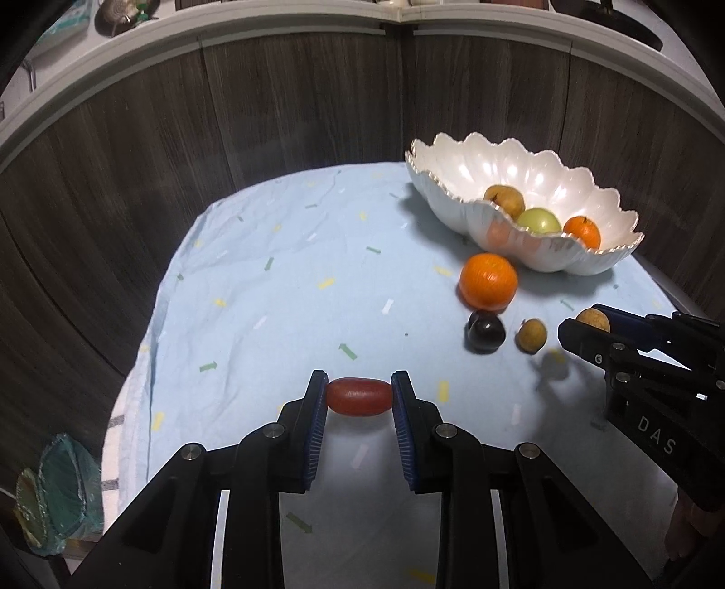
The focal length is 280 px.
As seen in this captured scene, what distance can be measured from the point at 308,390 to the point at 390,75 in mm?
680

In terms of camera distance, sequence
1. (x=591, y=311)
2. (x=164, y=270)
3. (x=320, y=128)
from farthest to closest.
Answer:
(x=320, y=128)
(x=164, y=270)
(x=591, y=311)

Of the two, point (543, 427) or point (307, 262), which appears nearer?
point (543, 427)

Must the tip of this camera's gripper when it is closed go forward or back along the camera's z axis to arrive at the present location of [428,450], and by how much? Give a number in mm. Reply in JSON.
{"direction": "back", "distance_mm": 61}

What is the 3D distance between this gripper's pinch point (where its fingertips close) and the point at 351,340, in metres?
0.060

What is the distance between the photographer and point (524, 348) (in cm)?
16.8

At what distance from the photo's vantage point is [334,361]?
0.583ft

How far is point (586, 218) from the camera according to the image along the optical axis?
205mm

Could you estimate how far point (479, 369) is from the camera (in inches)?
6.55

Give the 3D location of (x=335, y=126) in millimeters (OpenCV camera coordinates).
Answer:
(-47, -368, 477)

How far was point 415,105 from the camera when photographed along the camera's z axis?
0.521 m

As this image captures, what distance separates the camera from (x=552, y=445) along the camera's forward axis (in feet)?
0.404

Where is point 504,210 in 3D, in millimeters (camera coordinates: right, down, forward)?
(146, -98, 240)

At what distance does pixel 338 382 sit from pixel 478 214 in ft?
0.515

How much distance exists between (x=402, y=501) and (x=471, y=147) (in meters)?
0.416

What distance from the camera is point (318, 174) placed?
39.3cm

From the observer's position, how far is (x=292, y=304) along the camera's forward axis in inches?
8.37

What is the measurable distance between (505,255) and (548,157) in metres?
0.251

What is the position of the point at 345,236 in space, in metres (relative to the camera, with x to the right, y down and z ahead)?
(-0.013, -0.071, 0.272)

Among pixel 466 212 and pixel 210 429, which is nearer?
pixel 210 429

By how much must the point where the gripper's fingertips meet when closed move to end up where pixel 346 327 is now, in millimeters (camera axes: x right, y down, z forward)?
(-8, -21, 66)

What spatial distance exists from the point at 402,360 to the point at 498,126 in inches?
20.57

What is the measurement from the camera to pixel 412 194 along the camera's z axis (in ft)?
1.086

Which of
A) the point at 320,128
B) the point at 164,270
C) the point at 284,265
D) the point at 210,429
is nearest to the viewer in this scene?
the point at 210,429

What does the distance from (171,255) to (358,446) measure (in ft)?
1.478

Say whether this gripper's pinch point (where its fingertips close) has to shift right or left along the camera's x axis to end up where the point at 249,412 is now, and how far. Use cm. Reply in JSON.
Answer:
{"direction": "left", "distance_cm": 6.7}

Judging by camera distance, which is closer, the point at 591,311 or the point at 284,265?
the point at 591,311
